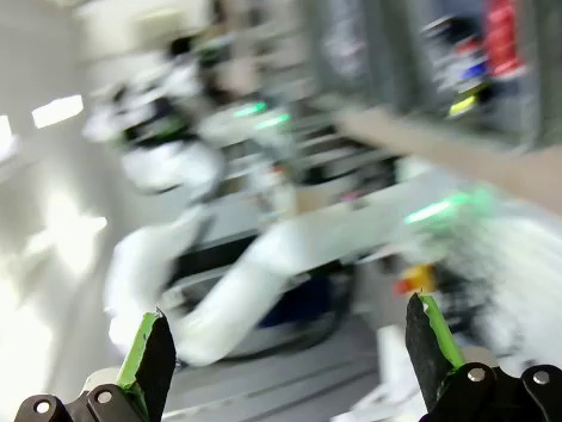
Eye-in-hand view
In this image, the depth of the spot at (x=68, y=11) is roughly 4.5 m.
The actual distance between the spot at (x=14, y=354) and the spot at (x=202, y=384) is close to 2.0 m.
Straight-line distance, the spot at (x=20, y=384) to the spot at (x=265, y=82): 2.3 m.
